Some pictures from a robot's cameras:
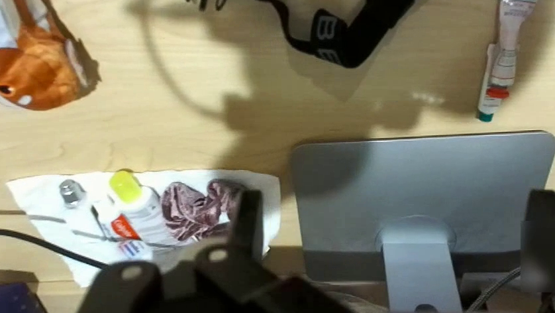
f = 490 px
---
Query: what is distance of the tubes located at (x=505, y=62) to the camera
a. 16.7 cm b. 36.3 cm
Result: b
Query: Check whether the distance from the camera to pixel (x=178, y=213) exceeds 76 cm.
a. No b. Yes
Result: a
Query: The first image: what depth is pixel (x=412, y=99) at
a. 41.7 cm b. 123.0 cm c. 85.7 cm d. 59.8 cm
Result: a
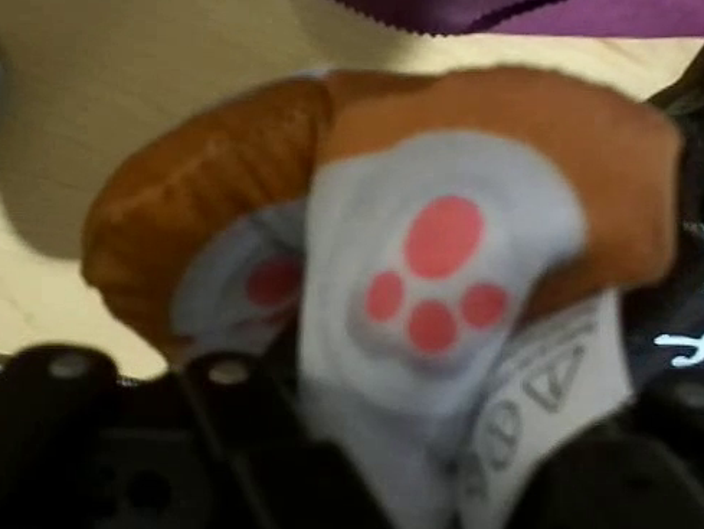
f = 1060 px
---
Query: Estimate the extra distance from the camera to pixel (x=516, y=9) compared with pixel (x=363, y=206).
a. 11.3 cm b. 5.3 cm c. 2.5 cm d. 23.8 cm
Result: d
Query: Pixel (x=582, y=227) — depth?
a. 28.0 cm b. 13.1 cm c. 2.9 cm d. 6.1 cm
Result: b
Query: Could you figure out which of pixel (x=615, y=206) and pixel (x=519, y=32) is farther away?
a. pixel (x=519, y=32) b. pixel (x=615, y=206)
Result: a
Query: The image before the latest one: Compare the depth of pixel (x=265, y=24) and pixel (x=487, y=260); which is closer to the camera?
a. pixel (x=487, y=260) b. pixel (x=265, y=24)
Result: b
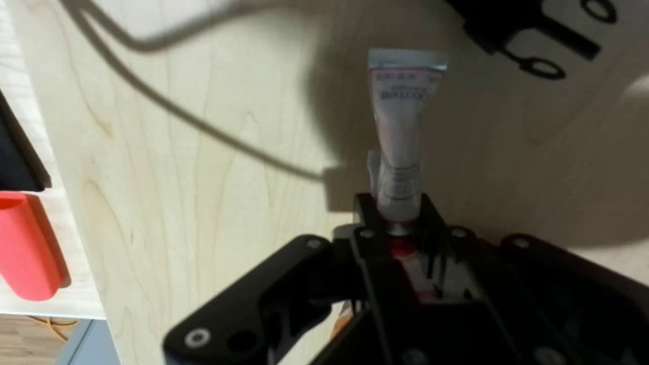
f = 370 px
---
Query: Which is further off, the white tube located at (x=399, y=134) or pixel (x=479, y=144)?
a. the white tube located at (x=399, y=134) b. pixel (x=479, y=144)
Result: b
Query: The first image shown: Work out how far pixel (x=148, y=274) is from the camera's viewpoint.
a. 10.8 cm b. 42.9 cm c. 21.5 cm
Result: a
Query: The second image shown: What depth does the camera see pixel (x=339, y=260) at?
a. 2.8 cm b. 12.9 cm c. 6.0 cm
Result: b
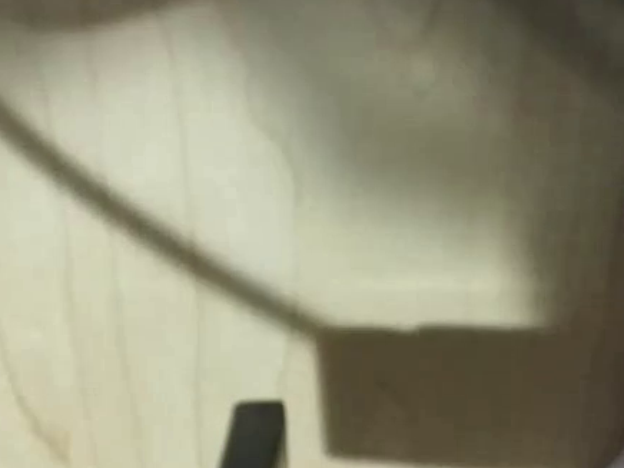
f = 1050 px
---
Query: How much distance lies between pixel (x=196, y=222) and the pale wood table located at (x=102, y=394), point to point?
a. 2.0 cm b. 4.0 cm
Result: b
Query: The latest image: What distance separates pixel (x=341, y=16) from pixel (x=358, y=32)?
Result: 0.4 cm.
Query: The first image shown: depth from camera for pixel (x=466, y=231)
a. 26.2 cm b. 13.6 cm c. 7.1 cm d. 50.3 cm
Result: d
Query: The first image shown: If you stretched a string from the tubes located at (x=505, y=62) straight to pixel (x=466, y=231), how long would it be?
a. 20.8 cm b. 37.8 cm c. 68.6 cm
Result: a
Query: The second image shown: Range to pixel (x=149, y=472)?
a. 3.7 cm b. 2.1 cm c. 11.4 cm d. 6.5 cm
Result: c
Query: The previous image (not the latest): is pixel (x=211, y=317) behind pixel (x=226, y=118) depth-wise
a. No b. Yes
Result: a
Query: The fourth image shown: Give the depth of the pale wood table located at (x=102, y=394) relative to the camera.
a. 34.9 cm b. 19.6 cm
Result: b
